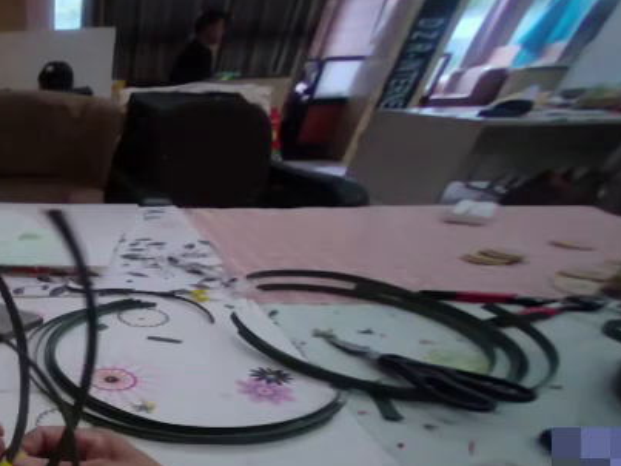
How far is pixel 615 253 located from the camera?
132.9 cm

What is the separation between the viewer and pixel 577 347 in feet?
2.559

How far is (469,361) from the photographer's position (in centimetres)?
69.2

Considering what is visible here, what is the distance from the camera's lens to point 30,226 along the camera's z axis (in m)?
0.880

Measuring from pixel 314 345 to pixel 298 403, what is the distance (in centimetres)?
15.3

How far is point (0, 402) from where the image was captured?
1.247 ft

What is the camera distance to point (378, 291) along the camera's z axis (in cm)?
87.1

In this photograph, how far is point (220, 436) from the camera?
41.6 cm

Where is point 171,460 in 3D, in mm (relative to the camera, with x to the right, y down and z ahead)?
(-77, 228, 361)

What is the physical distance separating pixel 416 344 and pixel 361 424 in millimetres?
233

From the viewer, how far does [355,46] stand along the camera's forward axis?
21.179ft

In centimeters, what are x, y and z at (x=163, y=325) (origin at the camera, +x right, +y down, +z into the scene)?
(-14.5, 13.3, 61.7)

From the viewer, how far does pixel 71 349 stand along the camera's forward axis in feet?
1.622

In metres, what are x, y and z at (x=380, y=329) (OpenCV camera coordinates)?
(0.095, 0.159, 0.746)
